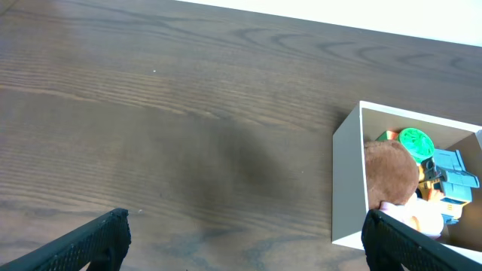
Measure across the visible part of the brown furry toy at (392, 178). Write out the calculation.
Real span ≈ 8.4 cm
Edge pixels: (389, 140), (394, 204)
Span in pixels = √((394 − 389)² + (204 − 140)²) = 64 px
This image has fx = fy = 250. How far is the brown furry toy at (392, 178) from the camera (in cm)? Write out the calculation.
Distance from the camera = focal length × real span ÷ span in pixels = 250 × 8.4 ÷ 64 = 32.8 cm
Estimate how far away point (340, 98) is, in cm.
49.5
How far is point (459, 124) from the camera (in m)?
0.360
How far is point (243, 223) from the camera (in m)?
0.351
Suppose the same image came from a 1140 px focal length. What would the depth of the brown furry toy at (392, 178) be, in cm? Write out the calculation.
Distance from the camera = focal length × real span ÷ span in pixels = 1140 × 8.4 ÷ 64 = 149.6 cm
